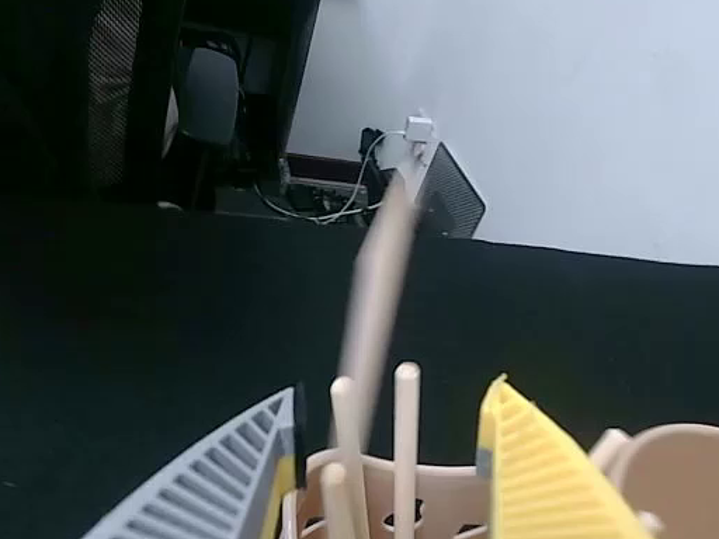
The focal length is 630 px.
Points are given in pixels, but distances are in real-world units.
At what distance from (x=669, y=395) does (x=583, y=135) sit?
57.6cm

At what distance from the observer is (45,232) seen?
0.468 meters

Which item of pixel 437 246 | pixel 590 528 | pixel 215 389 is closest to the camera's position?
pixel 590 528

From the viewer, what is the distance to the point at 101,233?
48.3 centimetres

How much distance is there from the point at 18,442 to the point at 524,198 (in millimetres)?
924

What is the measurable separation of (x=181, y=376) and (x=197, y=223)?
173 mm

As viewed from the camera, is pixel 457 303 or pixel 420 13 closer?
pixel 457 303

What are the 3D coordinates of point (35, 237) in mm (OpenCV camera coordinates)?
(-233, -23, 460)

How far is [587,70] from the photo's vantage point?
966mm

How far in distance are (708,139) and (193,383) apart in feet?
2.312

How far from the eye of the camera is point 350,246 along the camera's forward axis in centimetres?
55.3

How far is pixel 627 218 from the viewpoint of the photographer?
90.1 cm

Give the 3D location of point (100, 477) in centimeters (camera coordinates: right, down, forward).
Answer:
(-13.2, 10.6, 32.0)

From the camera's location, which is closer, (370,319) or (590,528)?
(590,528)

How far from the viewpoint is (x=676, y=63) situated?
2.726 feet

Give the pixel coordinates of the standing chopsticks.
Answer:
[402, 451]

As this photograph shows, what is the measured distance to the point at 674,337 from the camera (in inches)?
22.11

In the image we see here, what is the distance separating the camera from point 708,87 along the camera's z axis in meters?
0.791
